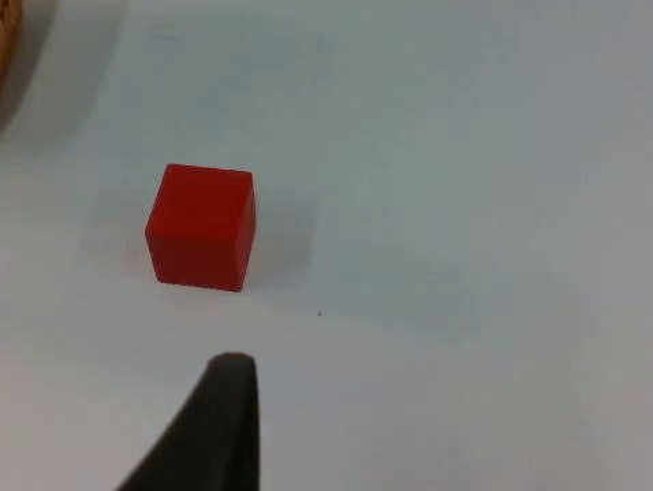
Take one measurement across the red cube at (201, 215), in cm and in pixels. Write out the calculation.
Real span ≈ 6.6 cm
Edge pixels: (193, 287), (208, 167)
Apparent span = √((208 − 193)² + (287 − 167)²) = 121 px
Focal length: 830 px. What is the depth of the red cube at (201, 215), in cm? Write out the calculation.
Depth = focal length × real span ÷ apparent span = 830 × 6.6 ÷ 121 = 45.3 cm
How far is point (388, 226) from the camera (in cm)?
48.5
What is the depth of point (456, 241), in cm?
47.7
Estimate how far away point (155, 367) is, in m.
0.428
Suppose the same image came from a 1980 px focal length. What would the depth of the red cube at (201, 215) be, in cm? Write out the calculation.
Depth = focal length × real span ÷ apparent span = 1980 × 6.6 ÷ 121 = 108.0 cm
